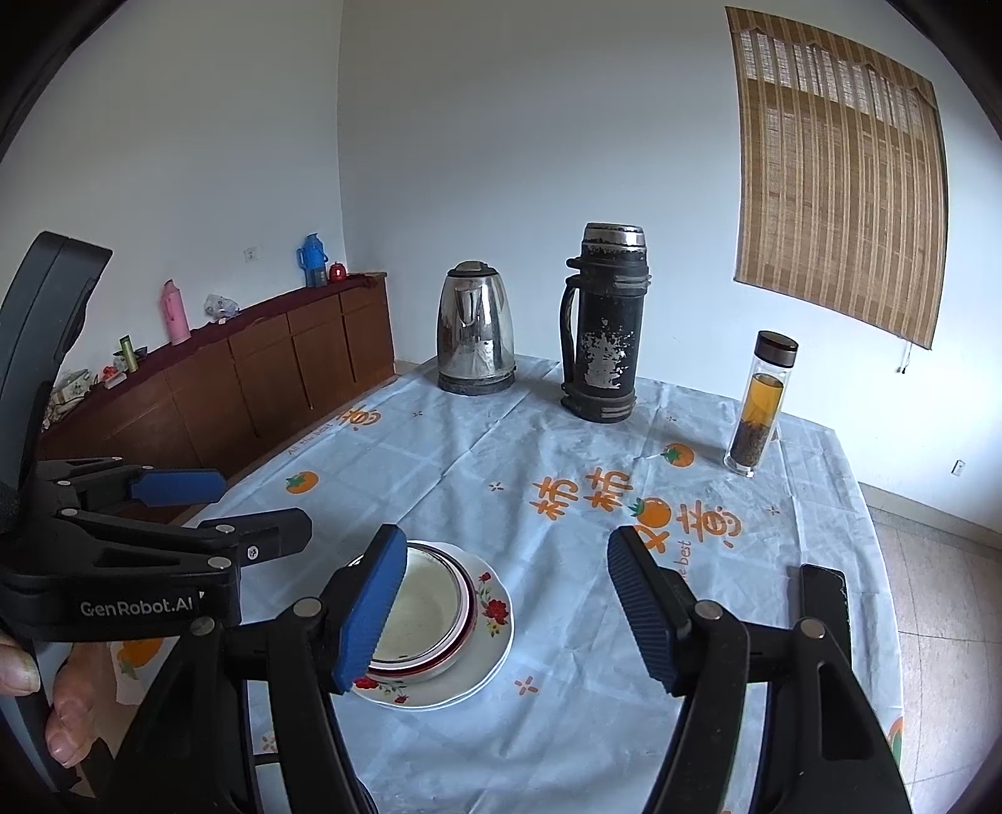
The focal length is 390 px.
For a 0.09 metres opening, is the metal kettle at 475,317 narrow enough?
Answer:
no
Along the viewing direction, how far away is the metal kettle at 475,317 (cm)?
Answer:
roughly 69 centimetres
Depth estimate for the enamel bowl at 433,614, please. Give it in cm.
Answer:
roughly 31 centimetres
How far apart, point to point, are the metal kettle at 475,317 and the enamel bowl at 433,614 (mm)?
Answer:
roughly 530 millimetres
